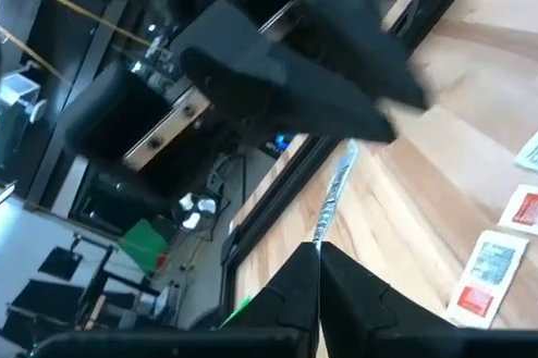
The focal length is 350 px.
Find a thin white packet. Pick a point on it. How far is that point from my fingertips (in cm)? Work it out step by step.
Where the fingertips would meet: at (318, 260), depth ~ 11.0 cm
Thin white packet: at (499, 248), depth ~ 22.6 cm
Ahead = object depth - fingertip depth = 22.6 - 11.0 = 11.6 cm
Right of the fingertips ~ 12.8 cm
Down from the fingertips ~ 1.3 cm
Straight-line distance = sqrt(ahead**2 + right**2 + down**2) = sqrt(11.6**2 + 12.8**2 + 1.3**2) = 17.3 cm
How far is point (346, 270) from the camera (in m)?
0.084
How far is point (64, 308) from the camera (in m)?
3.634
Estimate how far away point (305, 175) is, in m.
0.544
